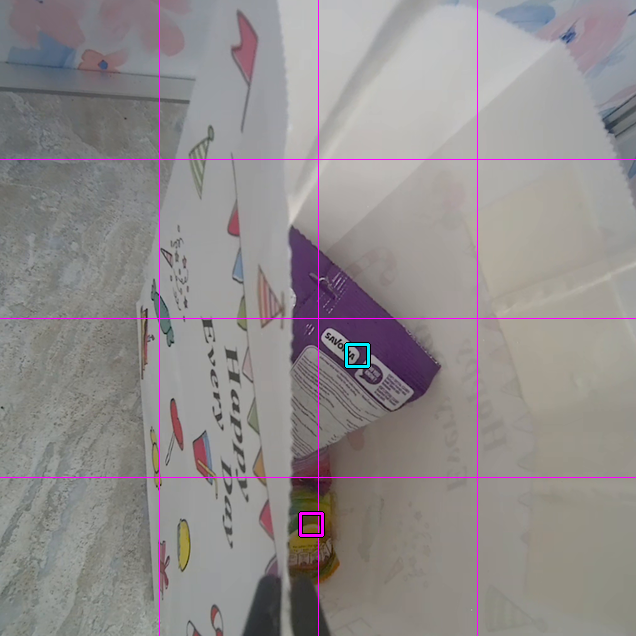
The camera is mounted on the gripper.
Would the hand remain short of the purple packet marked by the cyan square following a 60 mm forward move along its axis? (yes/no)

Yes

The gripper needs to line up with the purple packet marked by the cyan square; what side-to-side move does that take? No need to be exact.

Right by 37 mm

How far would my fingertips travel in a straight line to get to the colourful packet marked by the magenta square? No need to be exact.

222 mm

